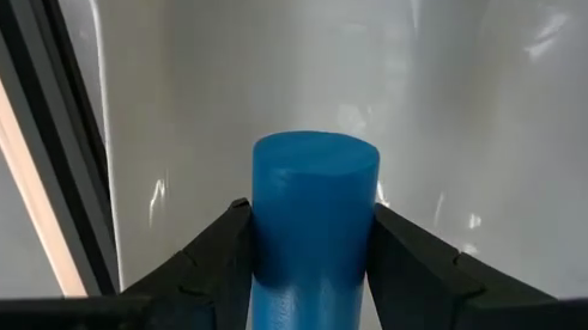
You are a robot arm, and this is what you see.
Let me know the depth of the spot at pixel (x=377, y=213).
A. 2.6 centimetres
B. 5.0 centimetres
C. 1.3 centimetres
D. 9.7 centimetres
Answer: D
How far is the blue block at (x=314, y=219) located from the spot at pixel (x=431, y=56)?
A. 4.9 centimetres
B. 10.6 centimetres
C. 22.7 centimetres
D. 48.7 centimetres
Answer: B
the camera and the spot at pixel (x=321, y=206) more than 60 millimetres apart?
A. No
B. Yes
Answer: B
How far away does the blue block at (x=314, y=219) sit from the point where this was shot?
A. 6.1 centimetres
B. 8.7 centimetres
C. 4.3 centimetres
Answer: B
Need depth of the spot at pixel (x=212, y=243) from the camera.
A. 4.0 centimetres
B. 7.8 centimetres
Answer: B
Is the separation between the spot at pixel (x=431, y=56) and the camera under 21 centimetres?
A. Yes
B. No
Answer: A
